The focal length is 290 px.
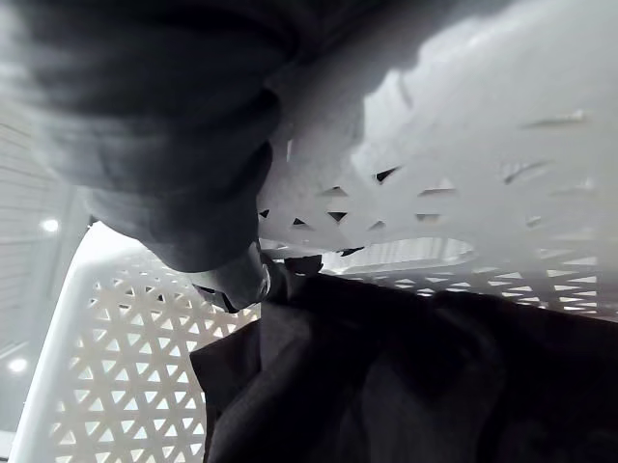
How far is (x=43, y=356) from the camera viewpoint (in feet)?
0.486

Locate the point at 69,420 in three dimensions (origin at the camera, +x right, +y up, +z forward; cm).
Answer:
(-11.9, -9.1, 14.8)

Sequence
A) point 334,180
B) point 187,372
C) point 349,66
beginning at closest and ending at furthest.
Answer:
point 349,66, point 334,180, point 187,372

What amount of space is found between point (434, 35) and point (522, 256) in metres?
0.068

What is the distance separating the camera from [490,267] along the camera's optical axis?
90 millimetres

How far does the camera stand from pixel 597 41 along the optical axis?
1.28 inches

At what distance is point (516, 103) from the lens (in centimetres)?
4.1

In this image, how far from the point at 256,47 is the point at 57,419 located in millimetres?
194

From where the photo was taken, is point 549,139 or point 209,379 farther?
point 209,379

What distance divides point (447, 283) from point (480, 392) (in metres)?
0.038

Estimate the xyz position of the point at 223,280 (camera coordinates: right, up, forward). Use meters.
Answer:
(-0.020, -0.010, 0.073)

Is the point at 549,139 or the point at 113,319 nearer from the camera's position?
the point at 549,139

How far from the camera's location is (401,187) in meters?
0.062

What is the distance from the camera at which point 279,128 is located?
0.058 m

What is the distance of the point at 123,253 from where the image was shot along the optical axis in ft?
0.489

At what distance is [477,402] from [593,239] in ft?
0.209

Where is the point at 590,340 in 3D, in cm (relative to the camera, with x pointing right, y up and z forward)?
(10.6, -3.6, 10.6)

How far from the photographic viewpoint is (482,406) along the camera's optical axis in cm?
9.8

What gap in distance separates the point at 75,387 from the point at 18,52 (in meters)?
0.175

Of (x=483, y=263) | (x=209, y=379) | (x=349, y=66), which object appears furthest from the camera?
(x=209, y=379)

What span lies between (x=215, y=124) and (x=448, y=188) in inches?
1.82

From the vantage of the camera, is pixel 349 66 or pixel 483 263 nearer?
pixel 349 66

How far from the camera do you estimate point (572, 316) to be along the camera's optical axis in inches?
4.32
